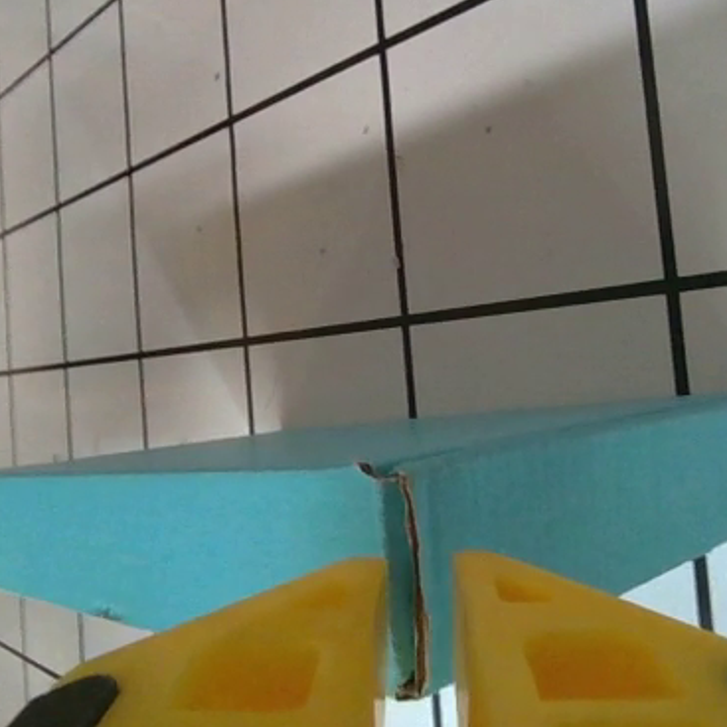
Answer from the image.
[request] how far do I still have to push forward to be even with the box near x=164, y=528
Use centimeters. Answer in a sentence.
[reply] The axial distance from the jaws to the box near x=164, y=528 is 3.5 centimeters.
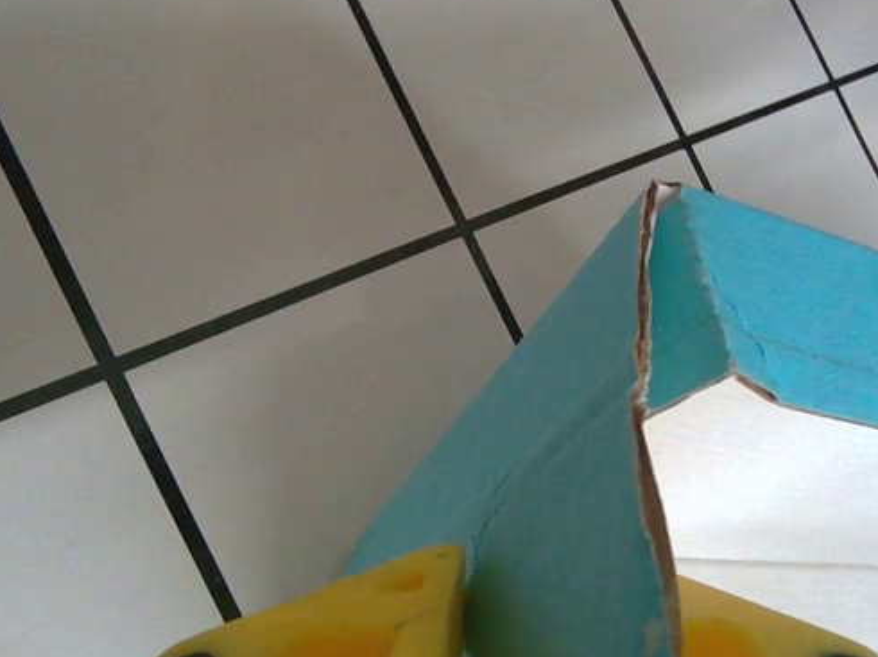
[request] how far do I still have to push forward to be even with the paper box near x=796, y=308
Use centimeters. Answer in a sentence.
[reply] The axial distance from the jaws to the paper box near x=796, y=308 is 0.8 centimeters.
